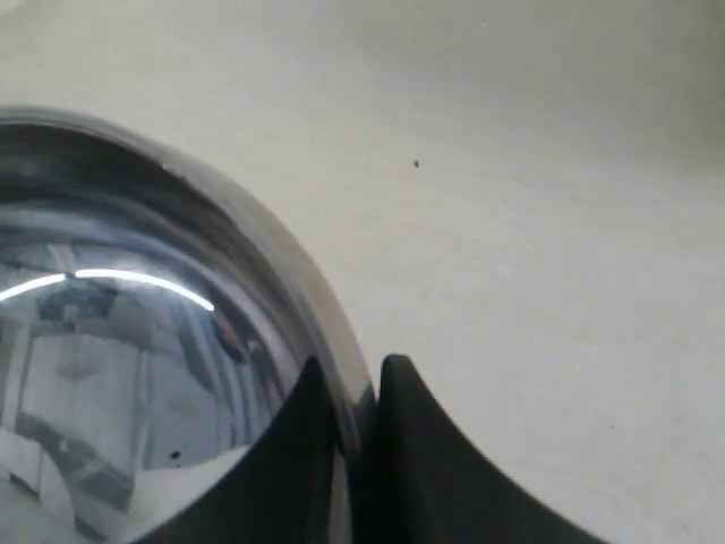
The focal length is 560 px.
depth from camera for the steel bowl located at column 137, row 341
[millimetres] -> 143 mm.
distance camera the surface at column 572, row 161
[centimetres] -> 16.9 cm.
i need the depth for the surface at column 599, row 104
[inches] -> 6.6 in.
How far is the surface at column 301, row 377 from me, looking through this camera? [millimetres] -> 103 mm.
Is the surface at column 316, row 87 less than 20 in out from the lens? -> Yes.
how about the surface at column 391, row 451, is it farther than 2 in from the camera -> Yes.
